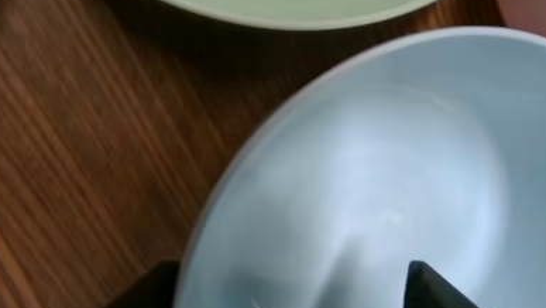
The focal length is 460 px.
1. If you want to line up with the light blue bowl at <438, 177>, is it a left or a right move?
right
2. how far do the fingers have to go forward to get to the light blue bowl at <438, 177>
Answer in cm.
around 4.2 cm
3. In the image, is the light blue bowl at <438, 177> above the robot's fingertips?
yes
